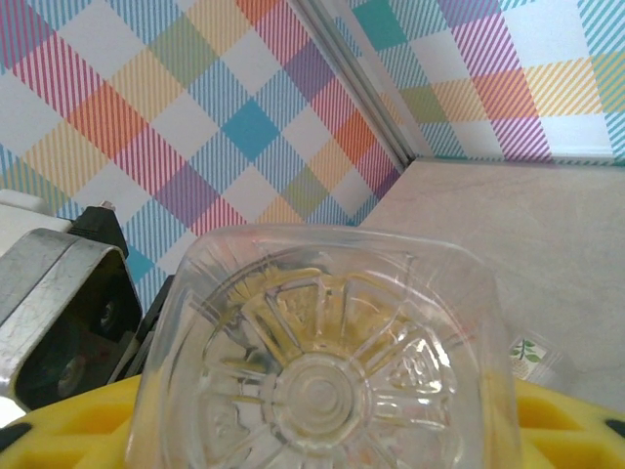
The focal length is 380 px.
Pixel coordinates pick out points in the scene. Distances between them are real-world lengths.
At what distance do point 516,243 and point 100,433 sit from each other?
60.1 centimetres

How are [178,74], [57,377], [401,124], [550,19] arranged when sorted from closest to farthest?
[57,377]
[550,19]
[178,74]
[401,124]

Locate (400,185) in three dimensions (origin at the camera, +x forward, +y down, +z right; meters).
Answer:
(0.839, -0.111, 0.203)

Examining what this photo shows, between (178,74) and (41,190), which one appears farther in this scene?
(178,74)

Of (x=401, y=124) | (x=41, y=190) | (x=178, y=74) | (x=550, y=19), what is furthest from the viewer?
(x=401, y=124)

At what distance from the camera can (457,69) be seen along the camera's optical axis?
2.069 ft

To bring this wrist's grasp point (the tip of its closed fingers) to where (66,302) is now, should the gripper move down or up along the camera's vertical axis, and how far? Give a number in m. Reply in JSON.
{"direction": "up", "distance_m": 0.019}

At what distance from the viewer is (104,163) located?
0.627 meters

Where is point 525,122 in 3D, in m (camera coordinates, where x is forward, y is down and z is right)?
(0.616, -0.183, 0.353)

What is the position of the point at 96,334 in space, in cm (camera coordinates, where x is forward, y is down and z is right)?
(10.7, 2.8, -6.0)

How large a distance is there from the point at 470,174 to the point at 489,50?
0.229m

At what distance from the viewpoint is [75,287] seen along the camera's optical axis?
9.4cm

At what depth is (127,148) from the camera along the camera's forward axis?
63.8 cm

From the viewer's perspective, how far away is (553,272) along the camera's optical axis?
0.497 m

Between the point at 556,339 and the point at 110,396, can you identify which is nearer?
the point at 110,396

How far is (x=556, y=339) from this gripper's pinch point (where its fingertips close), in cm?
45.8

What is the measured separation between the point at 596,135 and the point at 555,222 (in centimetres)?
14.2

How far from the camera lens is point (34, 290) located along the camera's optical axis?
0.298 feet

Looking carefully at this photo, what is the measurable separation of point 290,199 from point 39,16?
1.636 feet

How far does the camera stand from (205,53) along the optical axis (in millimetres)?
667

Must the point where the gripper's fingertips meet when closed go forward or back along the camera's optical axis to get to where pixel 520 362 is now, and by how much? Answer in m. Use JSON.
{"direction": "forward", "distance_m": 0.297}

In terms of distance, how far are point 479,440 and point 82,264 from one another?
0.095m

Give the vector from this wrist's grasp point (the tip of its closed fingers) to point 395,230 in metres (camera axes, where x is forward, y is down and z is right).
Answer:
(0.655, -0.046, 0.170)

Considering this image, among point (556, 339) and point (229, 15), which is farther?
point (229, 15)

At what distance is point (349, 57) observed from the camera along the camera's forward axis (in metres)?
0.776

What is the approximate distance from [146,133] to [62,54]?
158 mm

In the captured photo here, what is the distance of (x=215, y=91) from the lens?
68.8cm
